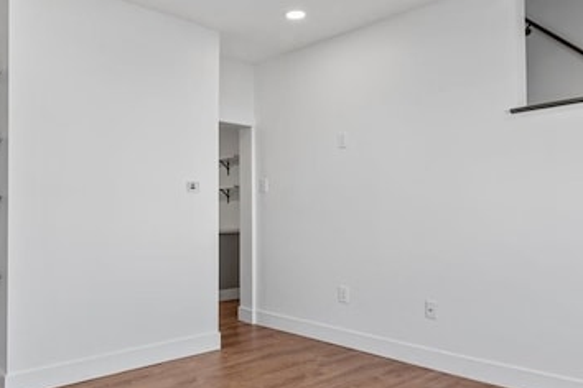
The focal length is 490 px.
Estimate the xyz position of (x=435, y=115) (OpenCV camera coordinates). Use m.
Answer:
(1.00, -0.55, 3.70)

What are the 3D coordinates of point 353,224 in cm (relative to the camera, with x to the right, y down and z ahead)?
(49, 26, 412)

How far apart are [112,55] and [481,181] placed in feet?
8.66

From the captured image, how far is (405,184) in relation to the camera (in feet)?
12.6

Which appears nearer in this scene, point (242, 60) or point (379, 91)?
point (379, 91)

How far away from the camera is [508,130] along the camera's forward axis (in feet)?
11.0

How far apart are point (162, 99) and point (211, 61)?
61cm

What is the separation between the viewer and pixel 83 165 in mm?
3091

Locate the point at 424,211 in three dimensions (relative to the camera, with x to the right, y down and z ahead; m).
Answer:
(0.94, 0.14, 3.72)

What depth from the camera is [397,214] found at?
3856mm

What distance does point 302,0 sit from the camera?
3.56 meters

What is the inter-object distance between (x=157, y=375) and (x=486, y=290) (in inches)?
89.3

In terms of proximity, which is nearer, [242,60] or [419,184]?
[419,184]

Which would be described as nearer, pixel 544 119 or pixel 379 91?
pixel 544 119

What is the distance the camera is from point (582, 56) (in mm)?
3999

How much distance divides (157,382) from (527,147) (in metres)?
2.78

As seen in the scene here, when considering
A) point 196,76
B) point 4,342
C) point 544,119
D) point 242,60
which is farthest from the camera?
point 242,60

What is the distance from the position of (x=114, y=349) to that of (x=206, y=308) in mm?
825

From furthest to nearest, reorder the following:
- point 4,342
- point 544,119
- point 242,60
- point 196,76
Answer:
point 242,60, point 196,76, point 544,119, point 4,342

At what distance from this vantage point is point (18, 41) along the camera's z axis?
2.83 metres

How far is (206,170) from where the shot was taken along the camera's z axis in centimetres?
386

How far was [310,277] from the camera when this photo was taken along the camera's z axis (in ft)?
14.4

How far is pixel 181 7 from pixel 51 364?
2607 mm
